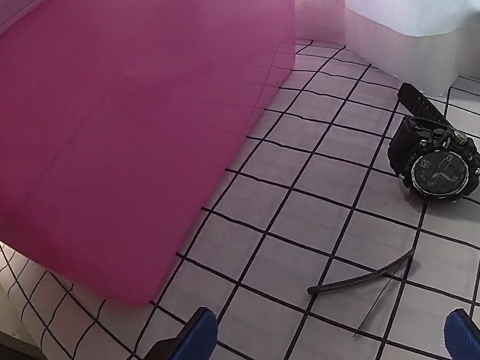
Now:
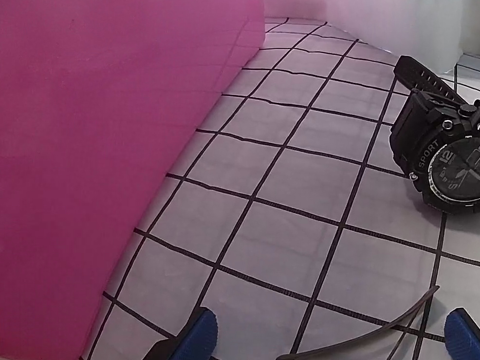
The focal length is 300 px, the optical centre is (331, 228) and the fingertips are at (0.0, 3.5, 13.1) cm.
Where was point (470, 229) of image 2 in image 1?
[443, 214]
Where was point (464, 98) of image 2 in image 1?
[448, 118]
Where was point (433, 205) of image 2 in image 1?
[417, 197]
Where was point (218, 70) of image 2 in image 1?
[260, 88]
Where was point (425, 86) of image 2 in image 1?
[419, 109]
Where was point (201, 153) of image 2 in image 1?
[251, 154]
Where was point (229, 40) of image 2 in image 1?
[267, 62]
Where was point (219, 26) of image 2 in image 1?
[259, 49]
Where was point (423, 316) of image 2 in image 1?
[405, 270]
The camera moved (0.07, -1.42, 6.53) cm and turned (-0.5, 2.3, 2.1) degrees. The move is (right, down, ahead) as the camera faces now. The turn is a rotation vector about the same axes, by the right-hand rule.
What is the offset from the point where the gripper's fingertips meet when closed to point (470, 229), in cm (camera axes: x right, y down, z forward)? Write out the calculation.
In image 1: (443, 214)
Lens distortion: too large to triangulate
Estimated depth: about 13.9 cm
Right of the camera: about 6.9 cm
Down from the camera: about 0.0 cm
Offset = (right, down, depth) - fingertips = (6.9, 0.0, 13.9) - (0.0, 3.5, 13.1) = (6.9, -3.5, 0.8) cm
Is that point where the fingertips would close? no
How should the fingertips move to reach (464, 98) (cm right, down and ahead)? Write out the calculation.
In image 1: (448, 118)
Lens distortion: too large to triangulate
Estimated depth: about 19.7 cm
Right of the camera: about 10.1 cm
Down from the camera: about -9.9 cm
Offset = (right, down, depth) - fingertips = (10.1, -9.9, 19.7) - (0.0, 3.5, 13.1) = (10.1, -13.4, 6.6) cm
Is that point where the fingertips would close? no
